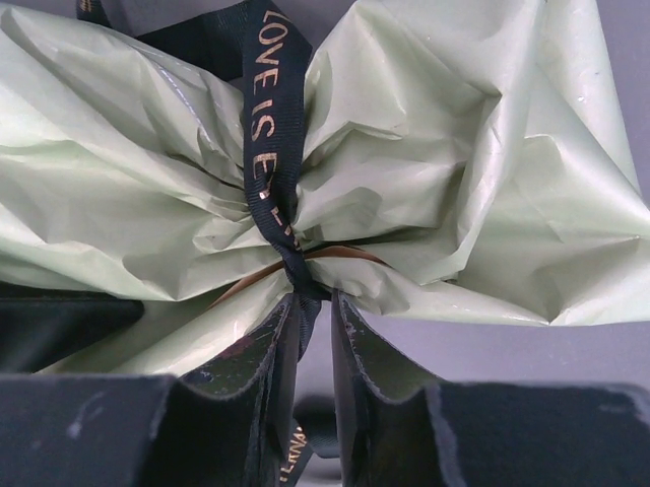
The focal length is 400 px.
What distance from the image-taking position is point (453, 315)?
12.9 cm

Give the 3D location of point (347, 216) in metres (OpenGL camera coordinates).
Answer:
(0.007, 0.010, -0.126)

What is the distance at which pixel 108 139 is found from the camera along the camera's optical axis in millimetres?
111

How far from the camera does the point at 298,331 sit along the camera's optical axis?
0.428ft

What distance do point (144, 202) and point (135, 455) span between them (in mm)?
116

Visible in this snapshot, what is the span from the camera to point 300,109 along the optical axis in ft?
0.379

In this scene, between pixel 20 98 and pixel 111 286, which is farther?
pixel 111 286

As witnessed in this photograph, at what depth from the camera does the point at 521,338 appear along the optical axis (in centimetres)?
18.9

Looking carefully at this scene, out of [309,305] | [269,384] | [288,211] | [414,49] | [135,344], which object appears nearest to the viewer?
[269,384]

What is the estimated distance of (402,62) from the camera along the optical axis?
10.4 cm

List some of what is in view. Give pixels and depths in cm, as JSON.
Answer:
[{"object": "black ribbon", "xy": [269, 151], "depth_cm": 11.7}]

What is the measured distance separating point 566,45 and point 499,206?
4.9 centimetres

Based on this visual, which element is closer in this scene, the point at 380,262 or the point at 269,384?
the point at 269,384

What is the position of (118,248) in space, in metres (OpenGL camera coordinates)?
(-0.066, 0.000, -0.127)

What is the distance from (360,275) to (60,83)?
4.09 inches

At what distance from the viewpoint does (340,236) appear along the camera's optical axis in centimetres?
13.5

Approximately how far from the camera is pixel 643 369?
0.186 metres
